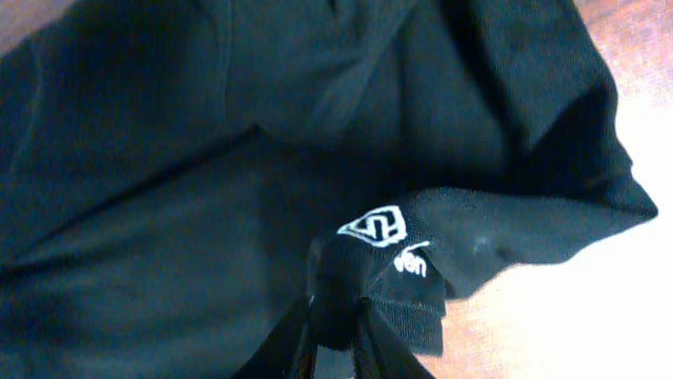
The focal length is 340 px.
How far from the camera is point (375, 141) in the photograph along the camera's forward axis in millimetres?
187

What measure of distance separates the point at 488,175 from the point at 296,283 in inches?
4.90

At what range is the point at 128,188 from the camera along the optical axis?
0.704 feet

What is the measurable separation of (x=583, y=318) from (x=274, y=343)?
18.2 cm

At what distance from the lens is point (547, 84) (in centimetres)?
15.8

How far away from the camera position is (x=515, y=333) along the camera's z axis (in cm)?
18.3

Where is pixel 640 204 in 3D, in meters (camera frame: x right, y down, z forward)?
(0.134, 0.007, 0.147)

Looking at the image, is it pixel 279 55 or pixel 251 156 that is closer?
pixel 279 55

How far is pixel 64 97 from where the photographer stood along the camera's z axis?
0.209m

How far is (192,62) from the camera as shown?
7.77 inches

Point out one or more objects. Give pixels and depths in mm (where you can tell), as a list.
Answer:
- white printed logo (374,227)
- black fabric (158,158): 210 mm

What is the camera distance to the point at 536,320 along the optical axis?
0.180 m

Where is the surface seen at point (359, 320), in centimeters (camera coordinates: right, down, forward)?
(0.6, 3.0, 7.7)

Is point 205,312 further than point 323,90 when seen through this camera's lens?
Yes

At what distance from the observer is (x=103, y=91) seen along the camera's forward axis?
0.209m

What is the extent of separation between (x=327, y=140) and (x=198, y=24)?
3.91 inches

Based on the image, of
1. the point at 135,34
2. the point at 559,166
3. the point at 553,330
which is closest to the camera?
the point at 559,166

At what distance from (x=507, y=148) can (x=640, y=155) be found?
58mm
